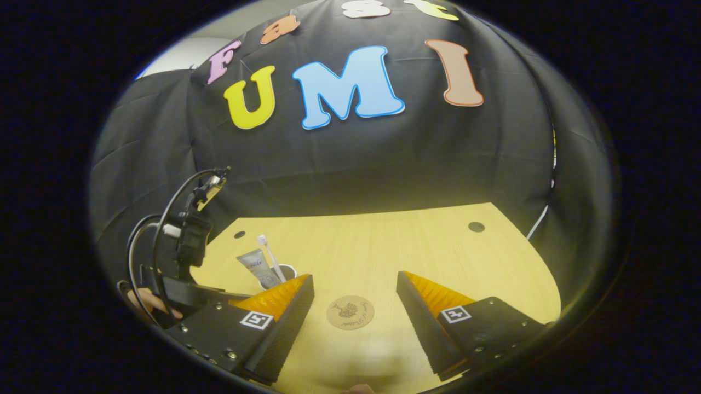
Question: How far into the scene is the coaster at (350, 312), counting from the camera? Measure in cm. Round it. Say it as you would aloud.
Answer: Twenty-seven centimetres

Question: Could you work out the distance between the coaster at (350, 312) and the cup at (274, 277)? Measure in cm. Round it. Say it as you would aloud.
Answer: Sixteen centimetres

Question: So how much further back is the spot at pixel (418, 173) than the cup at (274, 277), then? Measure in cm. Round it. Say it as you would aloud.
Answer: Twenty-nine centimetres

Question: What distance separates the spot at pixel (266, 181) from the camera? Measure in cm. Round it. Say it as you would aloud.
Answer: Seventy-one centimetres

